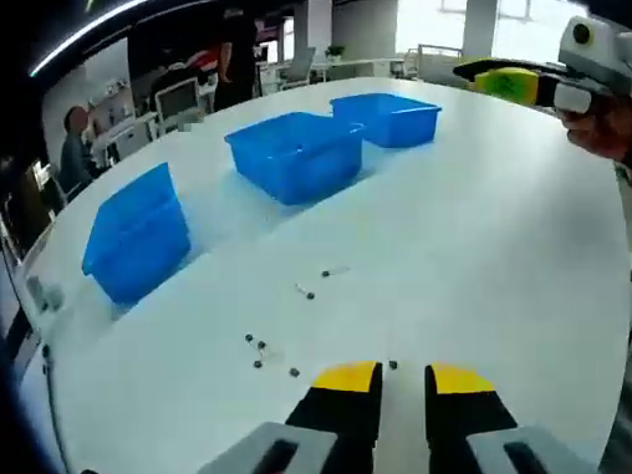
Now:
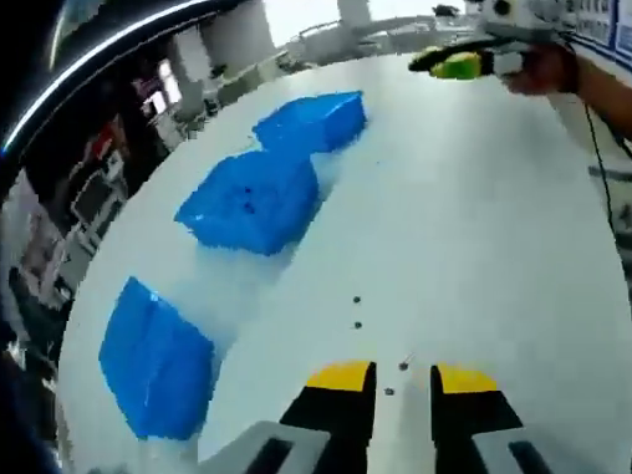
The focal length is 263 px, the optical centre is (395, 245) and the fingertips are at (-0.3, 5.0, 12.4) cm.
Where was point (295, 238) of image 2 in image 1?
[313, 200]
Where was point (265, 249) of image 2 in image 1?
[281, 196]
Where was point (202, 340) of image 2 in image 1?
[185, 239]
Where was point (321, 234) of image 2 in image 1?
[338, 206]
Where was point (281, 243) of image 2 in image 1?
[299, 199]
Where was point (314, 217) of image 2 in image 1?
[340, 191]
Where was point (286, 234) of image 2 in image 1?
[308, 194]
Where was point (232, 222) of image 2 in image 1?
[265, 158]
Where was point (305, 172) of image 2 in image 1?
[352, 148]
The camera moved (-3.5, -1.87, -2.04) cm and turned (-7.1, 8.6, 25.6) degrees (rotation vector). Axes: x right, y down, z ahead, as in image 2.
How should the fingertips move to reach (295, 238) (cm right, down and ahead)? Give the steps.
Same point in image 1: (313, 200)
Lens distortion: small
With the camera's turn undone = (313, 200) rotated by (7.1, -8.6, -25.6) degrees = (246, 216)
Shift in x = 246 - 295 = -49 px
Pixels from centre = 246 - 395 = -149 px
Depth = (focal length * move right - pixels from centre * move ahead) / shift = (263 * (-3.5) - (-149) * (-2.04)) / (-49) = (-920.5 - 303.96) / (-49) = -1224.46 / (-49) = 25.0 cm
Right of the camera: about -10.0 cm
Down from the camera: about -0.7 cm
From the fingertips = (right, down, depth) - fingertips = (-10.0, -0.7, 25.0) - (-0.3, 5.0, 12.4) = (-9.7, -5.7, 12.6) cm
Would the fingertips close on that exact spot? no
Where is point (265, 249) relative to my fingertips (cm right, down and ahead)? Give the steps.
Same point in image 1: (281, 196)
Lens distortion: small
With the camera's turn undone = (281, 196) rotated by (7.1, -8.6, -25.6) degrees = (210, 227)
Shift in x = 210 - 265 = -55 px
Pixels from centre = 210 - 395 = -185 px
Depth = (focal length * move right - pixels from centre * move ahead) / shift = (263 * (-3.5) - (-185) * (-2.04)) / (-55) = (-920.5 - 377.4) / (-55) = -1297.9 / (-55) = 23.6 cm
Right of the camera: about -12.8 cm
Down from the camera: about 0.4 cm
From the fingertips = (right, down, depth) - fingertips = (-12.8, 0.4, 23.6) - (-0.3, 5.0, 12.4) = (-12.5, -4.6, 11.2) cm
Would the fingertips close on that exact spot? no
